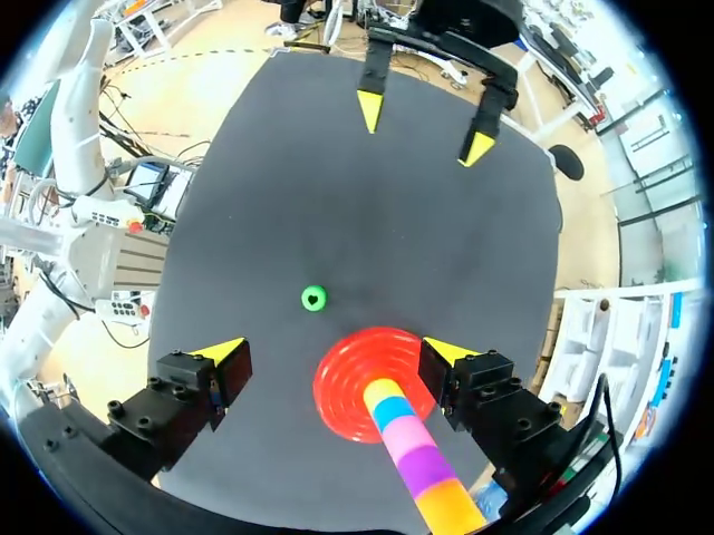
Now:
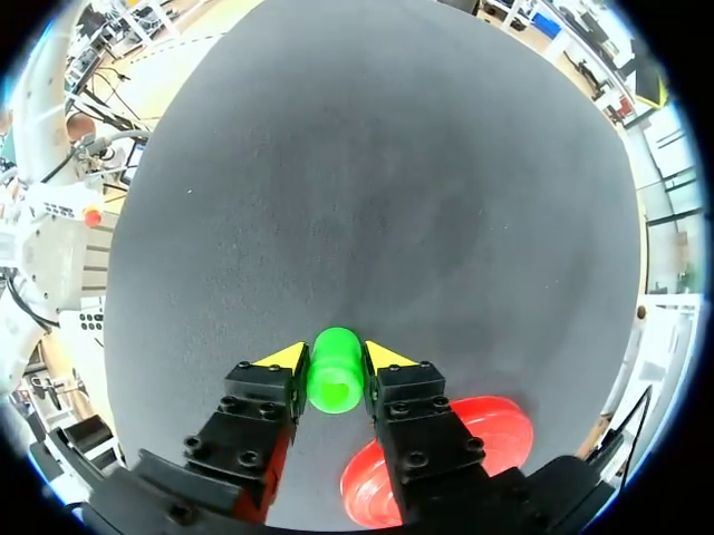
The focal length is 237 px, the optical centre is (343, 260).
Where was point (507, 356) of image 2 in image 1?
[404, 306]
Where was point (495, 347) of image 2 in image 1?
[396, 299]
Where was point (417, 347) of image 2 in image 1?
[350, 296]
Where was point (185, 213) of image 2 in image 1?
[232, 231]
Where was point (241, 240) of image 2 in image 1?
[266, 246]
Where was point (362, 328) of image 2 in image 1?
[323, 286]
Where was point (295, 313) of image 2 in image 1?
[292, 280]
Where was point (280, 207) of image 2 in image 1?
[285, 231]
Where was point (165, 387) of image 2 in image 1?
[210, 334]
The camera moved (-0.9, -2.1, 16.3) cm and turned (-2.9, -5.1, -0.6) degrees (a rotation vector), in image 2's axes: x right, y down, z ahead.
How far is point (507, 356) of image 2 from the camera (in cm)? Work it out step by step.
In image 1: (404, 306)
Lens distortion: too large to triangulate
Estimated depth ≈ 12.5 cm
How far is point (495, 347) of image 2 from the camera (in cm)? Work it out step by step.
In image 1: (396, 299)
Lens distortion: too large to triangulate
Estimated depth ≈ 12.6 cm
